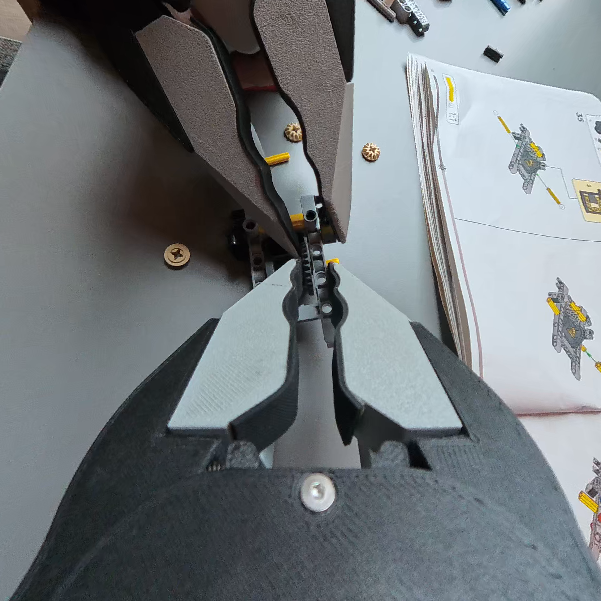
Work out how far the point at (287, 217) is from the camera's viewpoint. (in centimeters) 13.6cm
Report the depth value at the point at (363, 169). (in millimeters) 194mm
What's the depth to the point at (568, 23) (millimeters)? 268mm
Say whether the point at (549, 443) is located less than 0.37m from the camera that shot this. yes
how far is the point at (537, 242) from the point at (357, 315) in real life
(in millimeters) 186mm
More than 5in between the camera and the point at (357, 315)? no
